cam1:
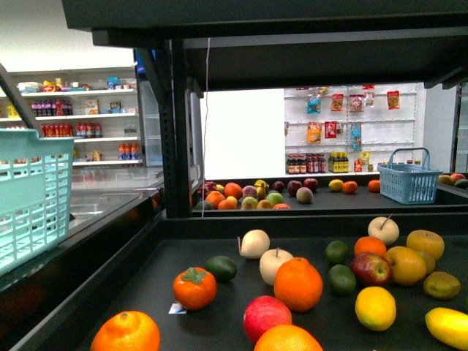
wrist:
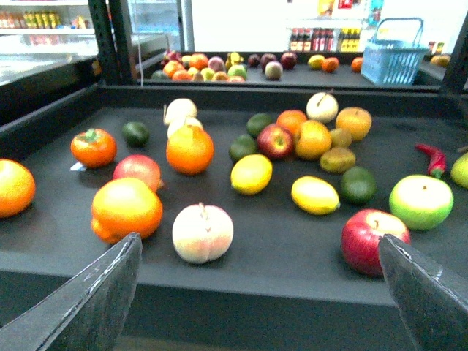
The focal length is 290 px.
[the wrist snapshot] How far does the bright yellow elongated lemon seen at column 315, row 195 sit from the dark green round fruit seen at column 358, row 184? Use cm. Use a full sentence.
The actual distance between the dark green round fruit seen at column 358, row 184 and the bright yellow elongated lemon seen at column 315, row 195 is close to 8.7 centimetres.
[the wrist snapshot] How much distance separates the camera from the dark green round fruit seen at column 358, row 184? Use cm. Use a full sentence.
From where the picture was taken, the dark green round fruit seen at column 358, row 184 is about 50.4 centimetres away.
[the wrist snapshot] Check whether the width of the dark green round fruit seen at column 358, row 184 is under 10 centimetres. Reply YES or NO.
YES
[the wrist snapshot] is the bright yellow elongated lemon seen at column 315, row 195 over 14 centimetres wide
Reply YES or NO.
NO
